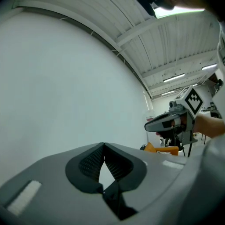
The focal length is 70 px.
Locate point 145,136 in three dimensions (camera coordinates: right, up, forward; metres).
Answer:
(0.815, -0.579, 1.526)

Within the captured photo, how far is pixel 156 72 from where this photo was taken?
7.375ft

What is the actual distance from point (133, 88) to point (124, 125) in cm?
123.9

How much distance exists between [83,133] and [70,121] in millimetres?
114

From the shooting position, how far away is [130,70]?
6.976ft

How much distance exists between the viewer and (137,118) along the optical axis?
4.322 ft

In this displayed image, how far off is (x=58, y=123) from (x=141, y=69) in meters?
3.032

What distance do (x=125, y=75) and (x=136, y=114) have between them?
3.060ft

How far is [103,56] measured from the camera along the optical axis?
2.867 feet

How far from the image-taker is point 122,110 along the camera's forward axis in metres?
0.895

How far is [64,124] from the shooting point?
0.313m

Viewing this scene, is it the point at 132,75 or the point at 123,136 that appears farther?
the point at 132,75

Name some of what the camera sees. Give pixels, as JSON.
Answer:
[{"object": "black strap", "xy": [117, 201]}]

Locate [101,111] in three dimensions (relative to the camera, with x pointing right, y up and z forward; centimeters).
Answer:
(-9.4, 0.6, 57.3)

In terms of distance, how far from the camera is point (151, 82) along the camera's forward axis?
11.356 ft

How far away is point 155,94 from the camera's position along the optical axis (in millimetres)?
5559

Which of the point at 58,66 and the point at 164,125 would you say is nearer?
the point at 164,125

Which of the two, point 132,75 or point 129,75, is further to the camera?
point 132,75
